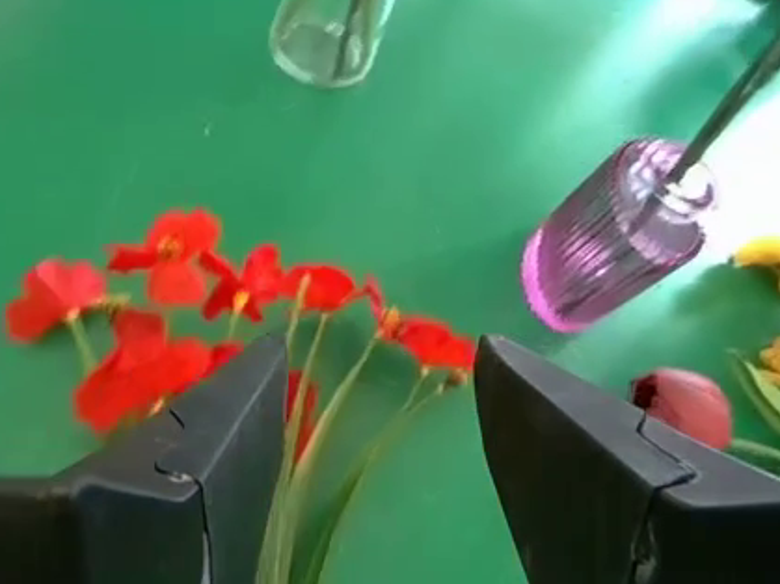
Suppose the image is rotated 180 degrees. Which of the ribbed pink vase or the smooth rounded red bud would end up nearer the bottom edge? the ribbed pink vase
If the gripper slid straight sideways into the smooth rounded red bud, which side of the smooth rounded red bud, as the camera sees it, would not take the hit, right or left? right
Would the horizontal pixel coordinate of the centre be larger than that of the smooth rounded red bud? no
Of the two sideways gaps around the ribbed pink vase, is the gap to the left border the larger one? yes
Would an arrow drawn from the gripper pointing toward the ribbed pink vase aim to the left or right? right
